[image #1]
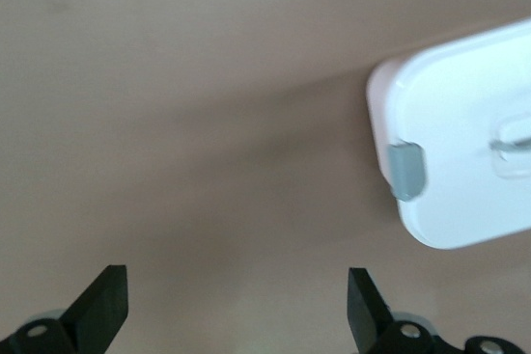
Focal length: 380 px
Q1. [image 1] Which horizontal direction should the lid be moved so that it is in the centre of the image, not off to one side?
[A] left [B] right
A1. [A] left

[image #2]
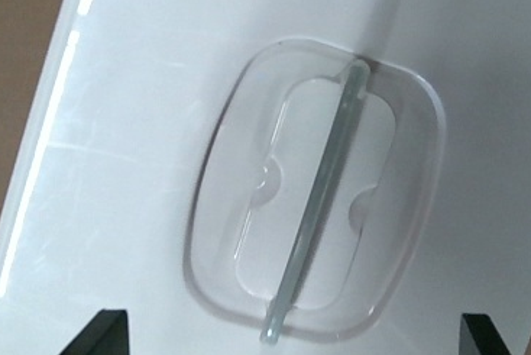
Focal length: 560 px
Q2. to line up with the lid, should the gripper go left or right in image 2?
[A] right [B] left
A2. [B] left

